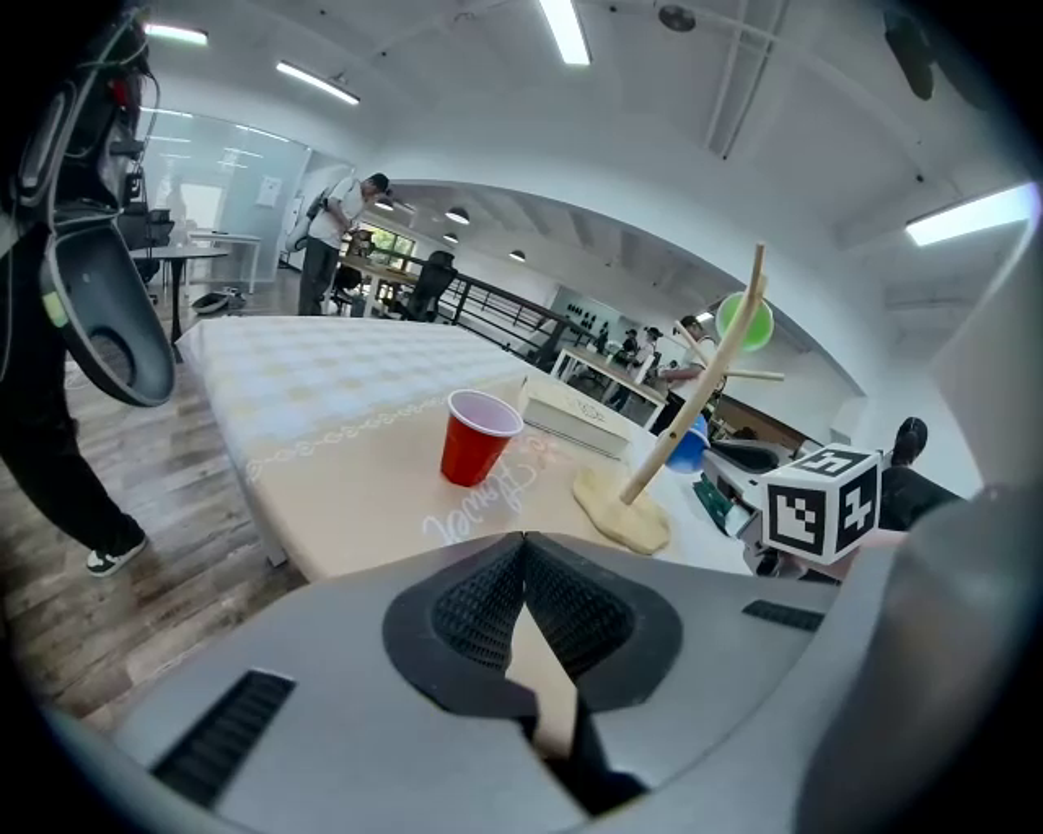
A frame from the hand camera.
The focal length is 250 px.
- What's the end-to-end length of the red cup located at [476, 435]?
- 3.6 in
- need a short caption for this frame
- Gripper facing a table with cups and a wooden rack
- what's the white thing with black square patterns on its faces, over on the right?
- It's a cube with fiducial markers on it.
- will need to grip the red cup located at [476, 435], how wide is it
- 2.2 in
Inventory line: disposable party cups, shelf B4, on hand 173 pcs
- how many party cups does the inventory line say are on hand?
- 173 pcs
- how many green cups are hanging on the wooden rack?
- There is one green cup on it.
